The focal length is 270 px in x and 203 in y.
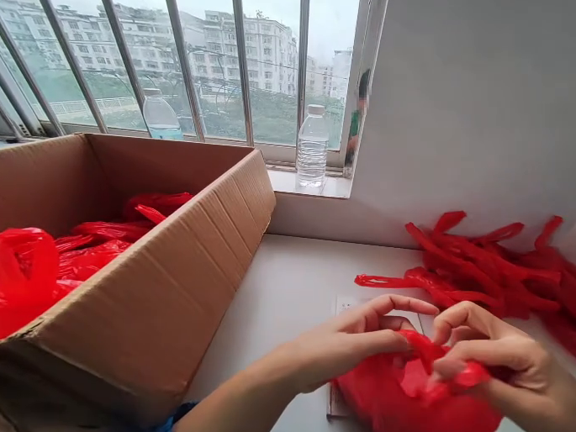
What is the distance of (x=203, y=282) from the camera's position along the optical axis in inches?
11.50

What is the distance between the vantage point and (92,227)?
1.765 feet

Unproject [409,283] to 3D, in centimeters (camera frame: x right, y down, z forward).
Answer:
(22.0, 16.6, 45.3)

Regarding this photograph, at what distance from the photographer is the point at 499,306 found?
1.346 ft

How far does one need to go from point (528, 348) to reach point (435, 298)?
0.273 m

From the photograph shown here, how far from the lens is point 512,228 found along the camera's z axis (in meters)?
0.518

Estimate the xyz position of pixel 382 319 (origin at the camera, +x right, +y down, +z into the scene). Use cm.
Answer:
(8.9, 13.0, 23.8)

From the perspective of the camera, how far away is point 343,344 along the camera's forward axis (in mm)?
195

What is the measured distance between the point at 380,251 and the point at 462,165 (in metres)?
0.326

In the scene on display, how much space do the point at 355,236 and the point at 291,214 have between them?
0.168m

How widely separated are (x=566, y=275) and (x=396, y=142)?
1.642 ft

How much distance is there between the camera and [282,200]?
626mm

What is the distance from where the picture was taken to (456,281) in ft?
1.592

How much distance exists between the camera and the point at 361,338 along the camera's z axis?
0.196 meters

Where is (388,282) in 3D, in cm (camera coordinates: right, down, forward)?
(18.5, 16.4, 46.9)

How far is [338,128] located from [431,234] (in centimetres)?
45.2

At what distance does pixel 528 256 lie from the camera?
0.515m
